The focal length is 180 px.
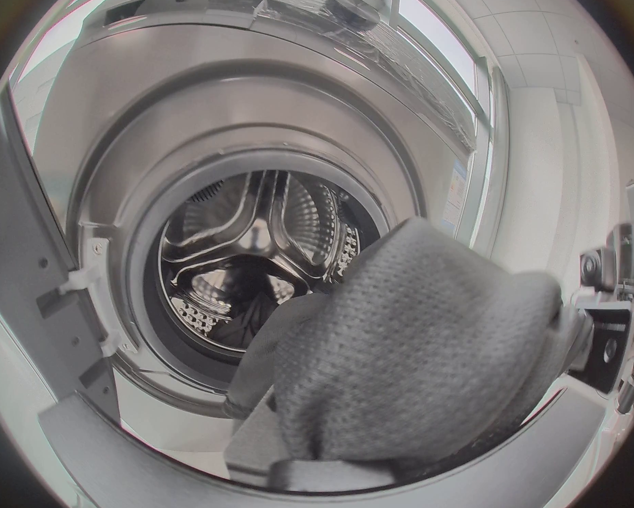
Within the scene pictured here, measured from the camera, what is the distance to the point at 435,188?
0.211 m

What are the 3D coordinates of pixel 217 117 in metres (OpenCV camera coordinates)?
(-0.076, -0.103, 0.103)

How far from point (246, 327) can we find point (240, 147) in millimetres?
353

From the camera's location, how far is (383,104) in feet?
0.456

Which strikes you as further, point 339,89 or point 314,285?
point 314,285

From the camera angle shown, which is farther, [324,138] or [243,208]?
[243,208]

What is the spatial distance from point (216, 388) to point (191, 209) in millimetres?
361

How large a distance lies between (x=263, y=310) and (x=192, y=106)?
375mm

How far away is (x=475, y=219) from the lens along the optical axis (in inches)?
56.43

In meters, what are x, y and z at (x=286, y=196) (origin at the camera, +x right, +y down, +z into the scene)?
(-0.076, -0.146, 0.432)

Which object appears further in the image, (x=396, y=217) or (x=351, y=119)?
(x=396, y=217)

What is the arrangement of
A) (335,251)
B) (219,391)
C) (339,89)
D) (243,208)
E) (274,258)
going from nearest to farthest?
(339,89) → (219,391) → (243,208) → (274,258) → (335,251)

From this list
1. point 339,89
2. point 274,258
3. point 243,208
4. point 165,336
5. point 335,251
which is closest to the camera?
point 339,89

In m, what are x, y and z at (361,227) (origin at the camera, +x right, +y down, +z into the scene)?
(0.060, -0.035, 0.234)

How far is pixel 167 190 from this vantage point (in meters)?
0.103

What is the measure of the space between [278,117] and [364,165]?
9.6cm

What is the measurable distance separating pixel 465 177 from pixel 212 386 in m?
0.516

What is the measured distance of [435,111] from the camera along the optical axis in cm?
15.9

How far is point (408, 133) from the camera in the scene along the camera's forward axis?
6.37 inches

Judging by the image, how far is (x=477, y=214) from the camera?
1.422m

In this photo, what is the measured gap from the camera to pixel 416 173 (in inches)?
7.44

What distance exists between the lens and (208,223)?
36.9 cm

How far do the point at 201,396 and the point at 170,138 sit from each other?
0.304 meters
